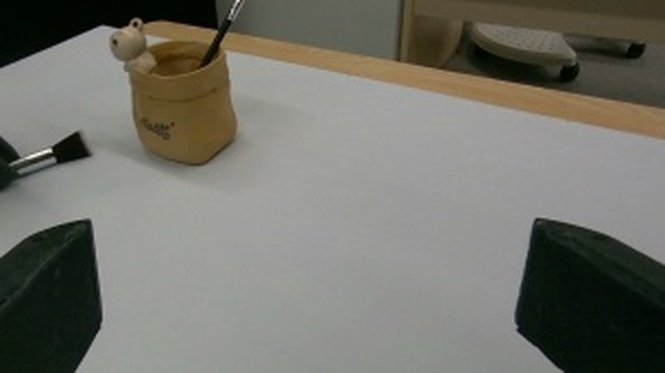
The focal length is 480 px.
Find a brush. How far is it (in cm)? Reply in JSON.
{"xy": [70, 149], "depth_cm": 40.0}
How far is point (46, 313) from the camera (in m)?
0.074
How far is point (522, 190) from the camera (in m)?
0.320
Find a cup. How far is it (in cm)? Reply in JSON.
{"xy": [179, 92], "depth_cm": 34.2}
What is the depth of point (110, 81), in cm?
52.9
